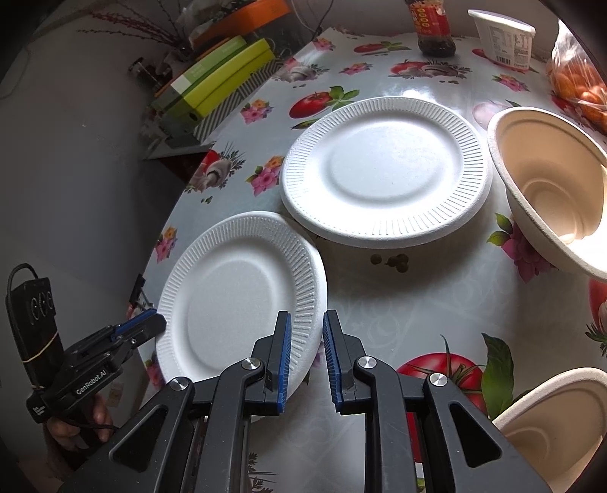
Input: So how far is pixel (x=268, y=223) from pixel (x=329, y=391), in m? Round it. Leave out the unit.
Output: 0.13
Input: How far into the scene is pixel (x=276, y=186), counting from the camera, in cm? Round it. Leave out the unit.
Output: 23
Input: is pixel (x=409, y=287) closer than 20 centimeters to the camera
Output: yes
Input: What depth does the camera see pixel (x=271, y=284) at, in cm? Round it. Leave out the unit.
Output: 17
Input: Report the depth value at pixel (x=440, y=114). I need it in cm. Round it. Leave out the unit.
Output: 15
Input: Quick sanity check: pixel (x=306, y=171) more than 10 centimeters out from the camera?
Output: yes
